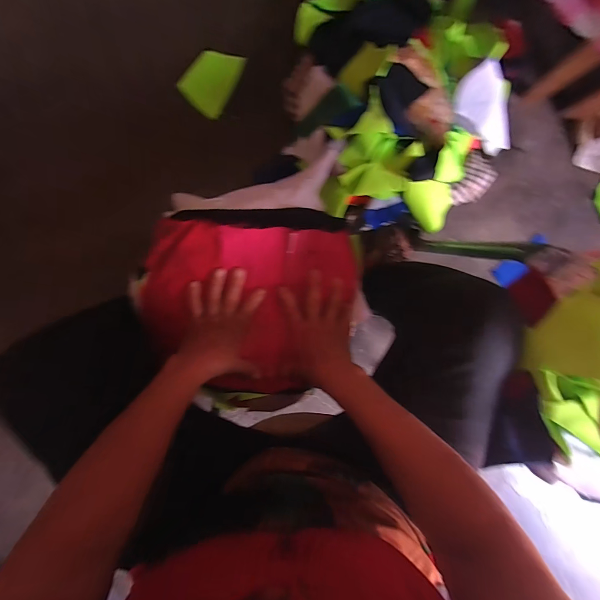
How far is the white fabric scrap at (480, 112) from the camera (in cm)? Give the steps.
Endpoints: (487, 59), (488, 155)
Physical size: about 19.2 cm
Size in pixels = sqrt((488 - 487)^2 + (155 - 59)^2) = 96 px
Focal length: about 320 px
Depth = focal length * physical size / size in pixels = 320 * 19.2 / 96 = 64.0 cm
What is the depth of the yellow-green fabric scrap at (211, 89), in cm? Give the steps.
Endpoints: (240, 56), (206, 117)
Physical size: about 15.1 cm
Size in pixels = sqrt((240 - 206)^2 + (117 - 56)^2) = 70 px
Depth = focal length * physical size / size in pixels = 320 * 15.1 / 70 = 69.0 cm
